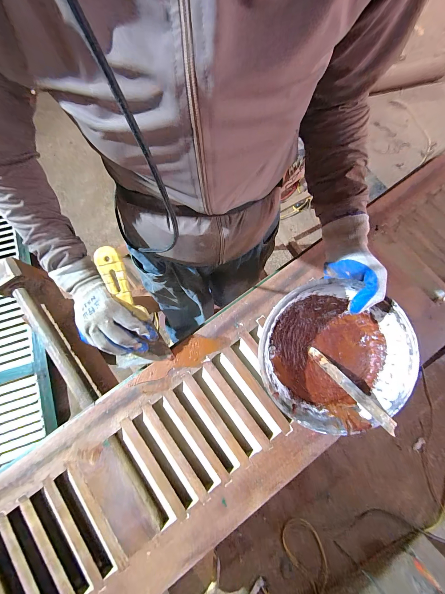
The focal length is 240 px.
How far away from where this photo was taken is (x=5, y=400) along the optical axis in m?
1.104

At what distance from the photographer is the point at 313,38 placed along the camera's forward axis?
163 millimetres

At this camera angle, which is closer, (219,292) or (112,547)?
(112,547)

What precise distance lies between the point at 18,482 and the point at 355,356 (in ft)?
1.853

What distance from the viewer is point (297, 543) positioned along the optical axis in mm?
1073

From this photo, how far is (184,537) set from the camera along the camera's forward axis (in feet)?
1.156

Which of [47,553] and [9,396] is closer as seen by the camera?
[47,553]

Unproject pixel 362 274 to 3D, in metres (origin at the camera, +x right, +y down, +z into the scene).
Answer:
(0.190, -0.030, 0.324)

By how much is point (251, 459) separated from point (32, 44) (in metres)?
0.514

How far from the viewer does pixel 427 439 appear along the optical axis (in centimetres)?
115.0

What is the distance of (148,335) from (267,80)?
33.4cm

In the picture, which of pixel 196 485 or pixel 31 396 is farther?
pixel 31 396

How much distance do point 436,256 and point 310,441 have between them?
0.410m

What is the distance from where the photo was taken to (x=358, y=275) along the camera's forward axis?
1.083 ft

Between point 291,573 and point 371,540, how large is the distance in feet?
1.205

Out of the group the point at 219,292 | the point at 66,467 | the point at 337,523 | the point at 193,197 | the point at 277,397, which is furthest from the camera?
the point at 337,523

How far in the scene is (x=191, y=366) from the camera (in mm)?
409

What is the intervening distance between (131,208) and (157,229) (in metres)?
0.054

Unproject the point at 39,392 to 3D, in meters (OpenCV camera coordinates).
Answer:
(-0.863, 0.451, 1.125)

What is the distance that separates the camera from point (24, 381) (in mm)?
1136

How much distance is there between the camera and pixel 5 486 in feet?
1.208

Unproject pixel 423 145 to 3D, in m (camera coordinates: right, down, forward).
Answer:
(1.233, -0.929, 1.469)

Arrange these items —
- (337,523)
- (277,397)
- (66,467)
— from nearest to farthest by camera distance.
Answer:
(277,397) → (66,467) → (337,523)
